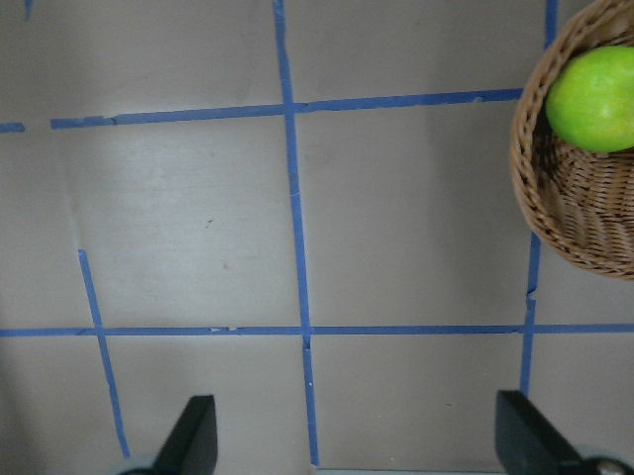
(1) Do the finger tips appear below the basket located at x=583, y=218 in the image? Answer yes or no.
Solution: yes
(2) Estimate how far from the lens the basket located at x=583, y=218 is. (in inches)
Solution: 16.5 inches
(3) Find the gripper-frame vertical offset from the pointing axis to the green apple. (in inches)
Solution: 5.5 inches up
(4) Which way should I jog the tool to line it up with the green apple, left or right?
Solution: right
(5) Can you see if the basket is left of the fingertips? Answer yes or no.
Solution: no
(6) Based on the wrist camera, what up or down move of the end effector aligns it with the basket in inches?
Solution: 1.8 inches up
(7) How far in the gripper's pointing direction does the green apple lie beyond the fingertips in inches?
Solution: 7.7 inches
